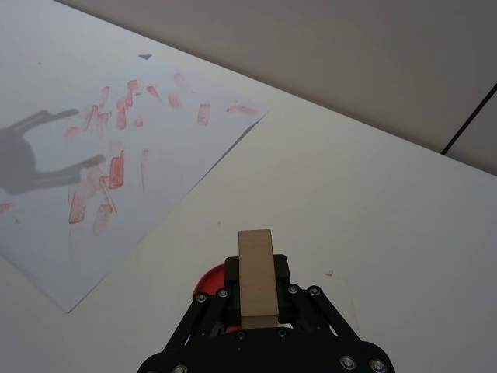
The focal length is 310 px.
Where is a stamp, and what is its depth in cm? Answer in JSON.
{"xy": [256, 273], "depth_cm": 14.9}
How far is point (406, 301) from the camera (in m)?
0.247
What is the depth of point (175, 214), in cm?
28.0
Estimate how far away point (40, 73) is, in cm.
38.8
